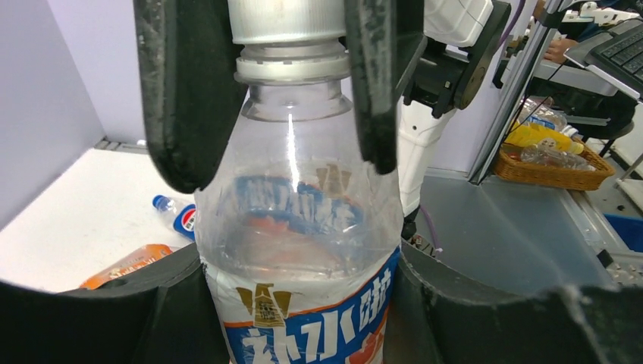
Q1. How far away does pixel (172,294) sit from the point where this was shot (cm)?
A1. 7.2 centimeters.

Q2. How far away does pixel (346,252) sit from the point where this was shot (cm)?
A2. 8.2 centimeters.

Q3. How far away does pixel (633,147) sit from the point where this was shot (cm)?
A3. 212.0 centimeters.

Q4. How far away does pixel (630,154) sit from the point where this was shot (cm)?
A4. 214.4 centimeters.

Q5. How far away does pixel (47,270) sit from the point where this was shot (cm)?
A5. 59.5 centimeters.

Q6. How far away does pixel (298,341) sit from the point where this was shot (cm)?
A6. 8.8 centimeters.

